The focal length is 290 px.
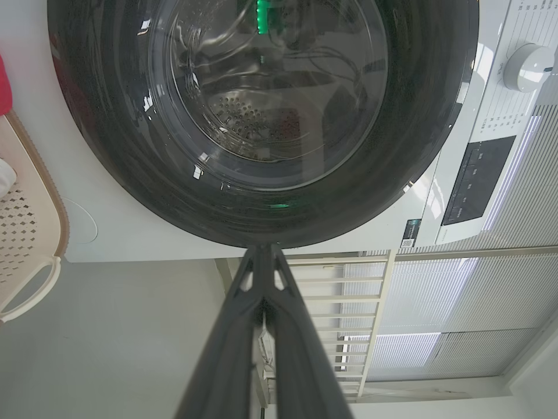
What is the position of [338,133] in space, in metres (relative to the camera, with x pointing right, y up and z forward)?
(0.087, 0.108, 0.414)

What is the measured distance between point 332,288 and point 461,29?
1932mm

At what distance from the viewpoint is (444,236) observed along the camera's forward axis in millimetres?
505

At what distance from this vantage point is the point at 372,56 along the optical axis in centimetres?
36.0

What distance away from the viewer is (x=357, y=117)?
0.395 m

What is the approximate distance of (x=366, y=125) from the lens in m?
0.390

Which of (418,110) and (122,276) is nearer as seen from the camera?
(418,110)

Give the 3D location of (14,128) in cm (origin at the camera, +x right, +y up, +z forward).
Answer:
(-34.7, 10.8, 35.8)

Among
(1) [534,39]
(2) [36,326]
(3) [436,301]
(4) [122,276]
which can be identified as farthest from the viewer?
(3) [436,301]

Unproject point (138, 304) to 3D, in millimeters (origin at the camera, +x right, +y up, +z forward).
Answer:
(-427, -289, 833)

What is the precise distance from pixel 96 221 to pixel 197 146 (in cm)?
23.9

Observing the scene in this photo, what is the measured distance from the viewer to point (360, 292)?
80.68 inches

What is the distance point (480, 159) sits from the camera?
42.0 cm

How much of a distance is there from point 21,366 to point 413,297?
2.209 m

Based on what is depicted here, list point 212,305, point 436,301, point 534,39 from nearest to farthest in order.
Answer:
point 534,39 → point 212,305 → point 436,301

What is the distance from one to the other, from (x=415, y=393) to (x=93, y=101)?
3.502 m

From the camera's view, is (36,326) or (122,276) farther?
(122,276)

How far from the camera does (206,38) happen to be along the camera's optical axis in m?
0.376

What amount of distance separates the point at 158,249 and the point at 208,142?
0.234m

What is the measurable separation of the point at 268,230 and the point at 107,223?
29.3 centimetres

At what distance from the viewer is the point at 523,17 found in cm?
32.3

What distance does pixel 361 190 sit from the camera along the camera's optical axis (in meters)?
0.412

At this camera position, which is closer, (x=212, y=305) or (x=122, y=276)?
(x=122, y=276)
